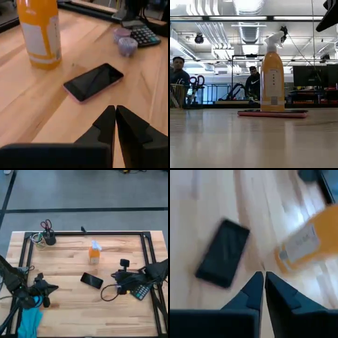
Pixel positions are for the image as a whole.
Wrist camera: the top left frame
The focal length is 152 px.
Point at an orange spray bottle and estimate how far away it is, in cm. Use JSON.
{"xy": [40, 32], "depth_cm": 34.2}
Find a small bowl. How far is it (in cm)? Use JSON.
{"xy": [126, 44], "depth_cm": 49.4}
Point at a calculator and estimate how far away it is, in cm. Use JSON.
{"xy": [145, 34], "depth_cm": 62.9}
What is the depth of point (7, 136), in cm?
27.1
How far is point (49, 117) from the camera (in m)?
0.31
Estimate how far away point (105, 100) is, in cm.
36.8
